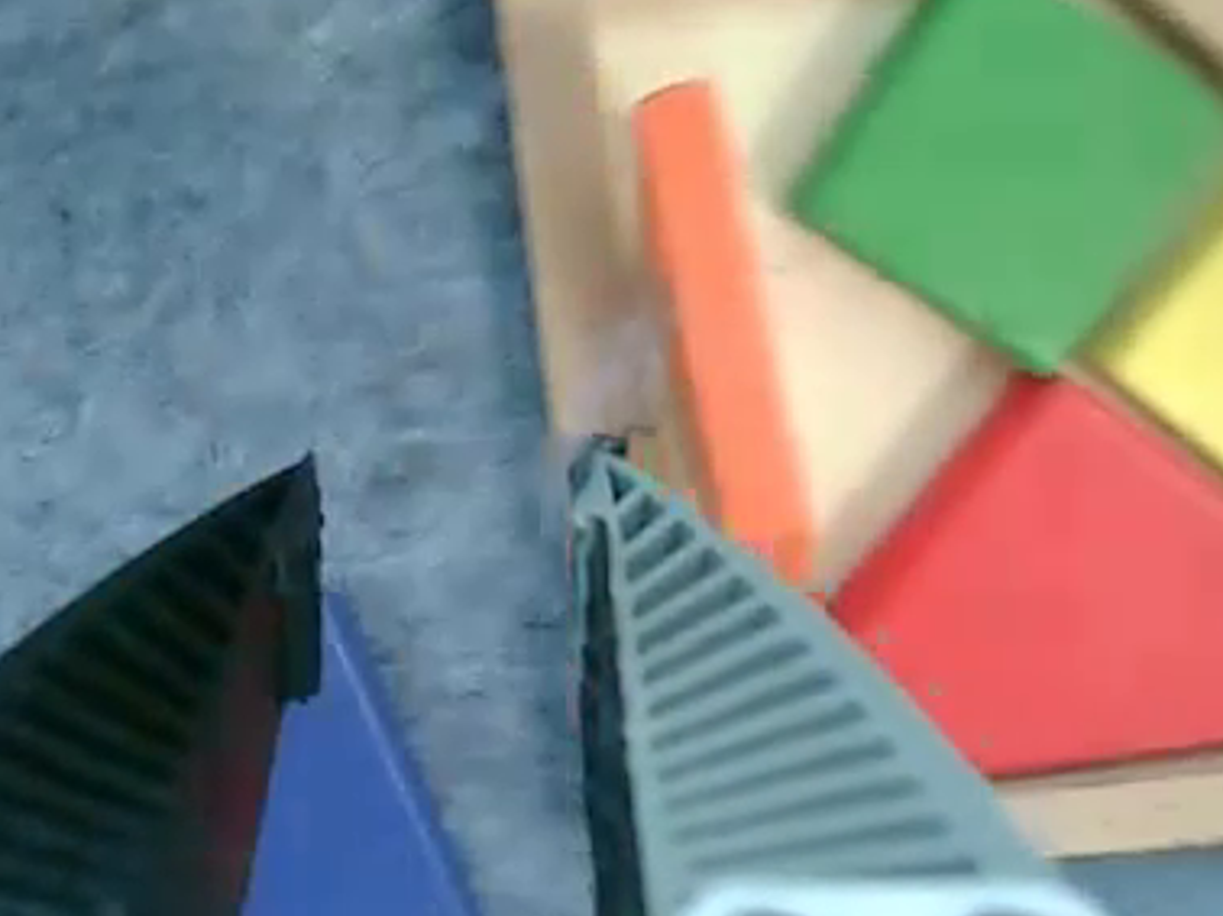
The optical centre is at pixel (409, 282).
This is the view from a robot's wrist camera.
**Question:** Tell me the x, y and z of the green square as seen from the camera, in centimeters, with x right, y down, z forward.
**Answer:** (6.6, -1.4, 15.6)

